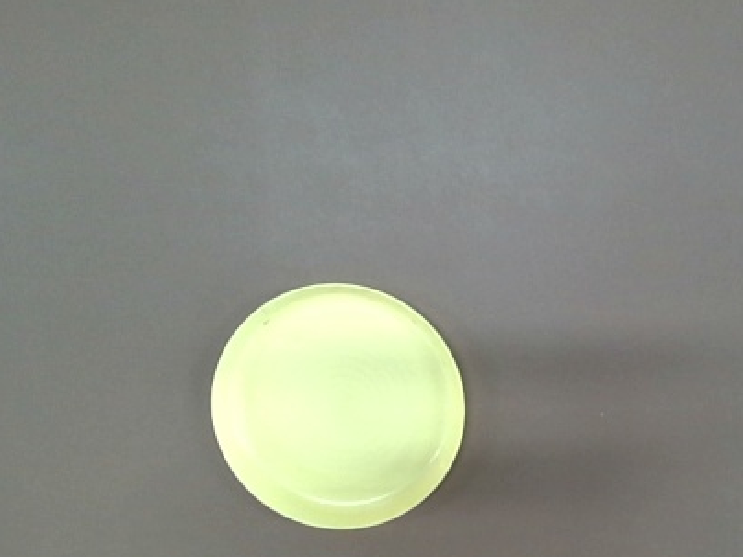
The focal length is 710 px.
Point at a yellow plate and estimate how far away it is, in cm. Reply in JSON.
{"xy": [339, 405], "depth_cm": 53.6}
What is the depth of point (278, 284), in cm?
52.1
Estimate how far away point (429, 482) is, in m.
0.537
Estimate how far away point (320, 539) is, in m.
0.558
